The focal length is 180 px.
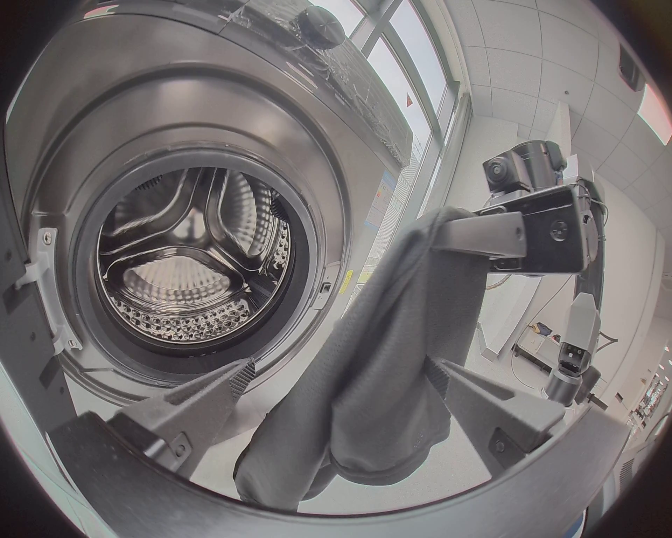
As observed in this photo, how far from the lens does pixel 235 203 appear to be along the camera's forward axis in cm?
41.1

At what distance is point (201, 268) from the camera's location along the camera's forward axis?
16.32 inches

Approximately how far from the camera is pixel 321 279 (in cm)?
32.6

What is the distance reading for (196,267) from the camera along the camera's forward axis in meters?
0.404

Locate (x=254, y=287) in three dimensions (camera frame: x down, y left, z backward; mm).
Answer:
(55, 237, -507)

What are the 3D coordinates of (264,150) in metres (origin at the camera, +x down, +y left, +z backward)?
(-0.122, 0.073, -0.159)

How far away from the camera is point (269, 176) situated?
17.4cm

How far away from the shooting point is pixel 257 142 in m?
0.150

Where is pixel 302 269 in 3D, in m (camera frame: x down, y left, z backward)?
(0.001, 0.054, -0.298)

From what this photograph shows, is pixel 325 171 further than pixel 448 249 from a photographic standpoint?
Yes

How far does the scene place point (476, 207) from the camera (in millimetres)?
1762

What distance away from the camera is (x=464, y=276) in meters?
0.083

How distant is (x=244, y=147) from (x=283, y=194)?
67mm

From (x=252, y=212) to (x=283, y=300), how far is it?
280 millimetres

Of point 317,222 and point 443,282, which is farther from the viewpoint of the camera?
point 317,222

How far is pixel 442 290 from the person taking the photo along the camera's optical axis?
0.082 meters

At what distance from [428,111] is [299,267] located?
2173 millimetres

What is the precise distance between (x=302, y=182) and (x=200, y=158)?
4.67 inches

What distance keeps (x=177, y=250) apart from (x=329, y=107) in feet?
1.443

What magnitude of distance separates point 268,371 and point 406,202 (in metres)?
2.066

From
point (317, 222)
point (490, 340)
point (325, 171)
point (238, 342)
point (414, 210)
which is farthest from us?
point (414, 210)

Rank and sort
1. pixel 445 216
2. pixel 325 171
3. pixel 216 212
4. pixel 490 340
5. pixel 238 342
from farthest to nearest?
pixel 490 340, pixel 216 212, pixel 238 342, pixel 325 171, pixel 445 216

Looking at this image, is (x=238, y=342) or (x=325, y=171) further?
(x=238, y=342)
